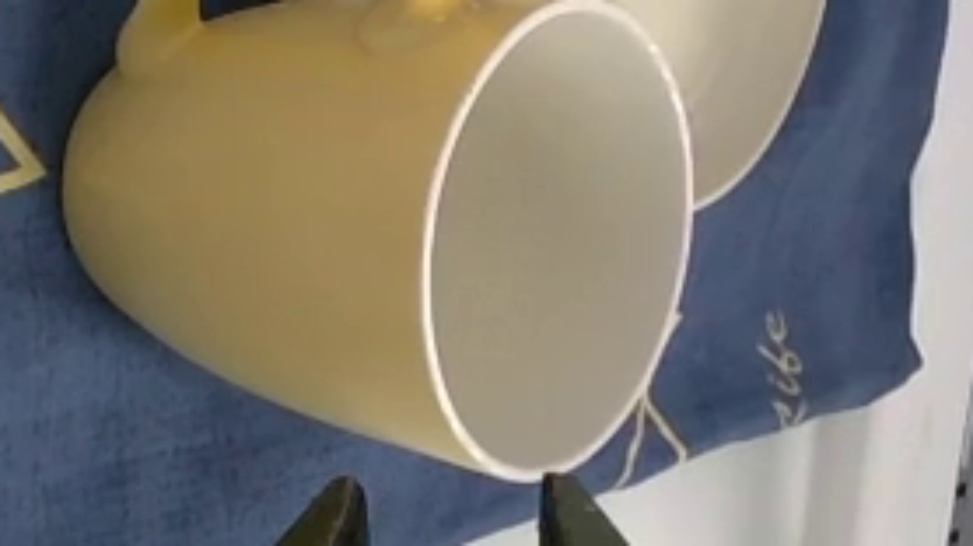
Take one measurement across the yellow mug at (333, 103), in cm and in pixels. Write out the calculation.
Actual size ≈ 11.1 cm
Opposite edges: (138, 9), (680, 271)
Apparent size = √((680 - 138)² + (271 - 9)²) = 602 px
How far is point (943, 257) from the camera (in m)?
0.662
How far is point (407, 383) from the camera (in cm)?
20.9
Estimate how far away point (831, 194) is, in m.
0.529
